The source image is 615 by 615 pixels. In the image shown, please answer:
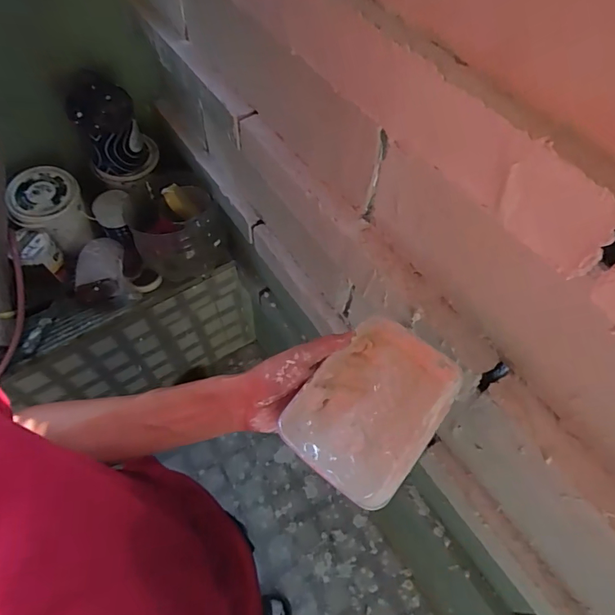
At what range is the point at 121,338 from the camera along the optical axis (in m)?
1.198

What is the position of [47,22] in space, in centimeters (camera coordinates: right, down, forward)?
(-65.4, -71.8, 109.0)

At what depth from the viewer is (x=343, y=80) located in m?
0.481

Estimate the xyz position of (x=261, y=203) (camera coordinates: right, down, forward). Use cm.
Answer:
(-10.7, -24.0, 99.9)

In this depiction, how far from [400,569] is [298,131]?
4.234ft

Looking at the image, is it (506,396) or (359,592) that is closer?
(506,396)

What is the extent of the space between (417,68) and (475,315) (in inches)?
11.76

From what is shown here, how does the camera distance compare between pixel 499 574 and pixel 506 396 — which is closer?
pixel 506 396

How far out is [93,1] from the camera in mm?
1008

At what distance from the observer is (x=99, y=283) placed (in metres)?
1.130

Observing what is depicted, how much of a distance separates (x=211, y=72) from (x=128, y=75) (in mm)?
538

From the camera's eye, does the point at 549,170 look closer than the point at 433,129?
Yes

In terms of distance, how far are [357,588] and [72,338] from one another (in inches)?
43.35

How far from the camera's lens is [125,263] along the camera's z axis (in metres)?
1.141

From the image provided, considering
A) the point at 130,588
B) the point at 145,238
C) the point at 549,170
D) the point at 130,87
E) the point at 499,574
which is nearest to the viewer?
the point at 130,588

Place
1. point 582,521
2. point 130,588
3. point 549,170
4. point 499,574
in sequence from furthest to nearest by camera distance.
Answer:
point 499,574 > point 582,521 > point 549,170 > point 130,588

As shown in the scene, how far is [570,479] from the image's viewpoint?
48.7cm

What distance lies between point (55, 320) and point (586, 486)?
116.8 centimetres

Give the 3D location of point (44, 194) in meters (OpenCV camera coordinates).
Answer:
(-0.658, -0.283, 1.084)

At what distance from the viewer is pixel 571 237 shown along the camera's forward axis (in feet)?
1.091

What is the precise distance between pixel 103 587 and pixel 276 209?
0.817 m

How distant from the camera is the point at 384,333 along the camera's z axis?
1.475 feet

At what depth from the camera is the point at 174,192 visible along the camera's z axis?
1111 mm
